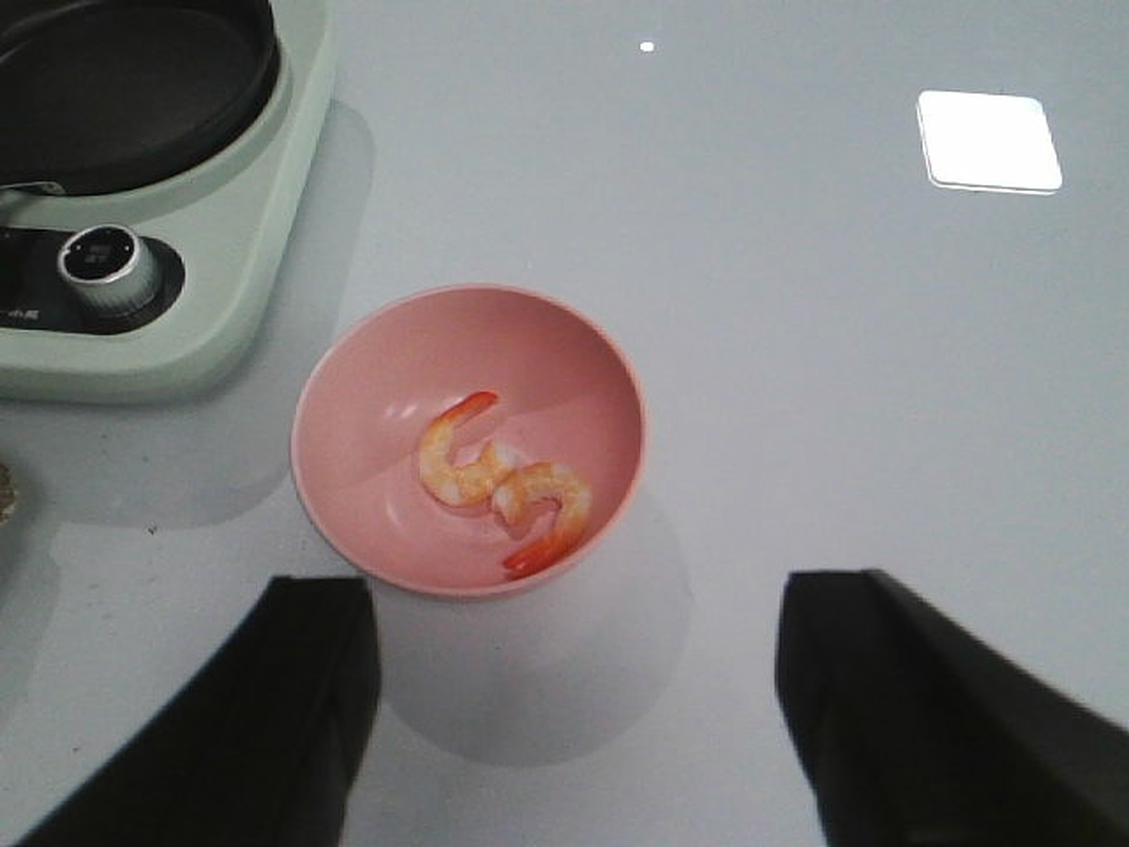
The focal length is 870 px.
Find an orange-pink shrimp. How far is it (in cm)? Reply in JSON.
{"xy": [547, 480], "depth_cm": 36.9}
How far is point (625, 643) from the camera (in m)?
0.351
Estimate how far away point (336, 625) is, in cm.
10.1
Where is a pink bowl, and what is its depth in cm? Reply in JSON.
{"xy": [433, 348], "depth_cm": 37.3}
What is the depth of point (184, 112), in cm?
41.9
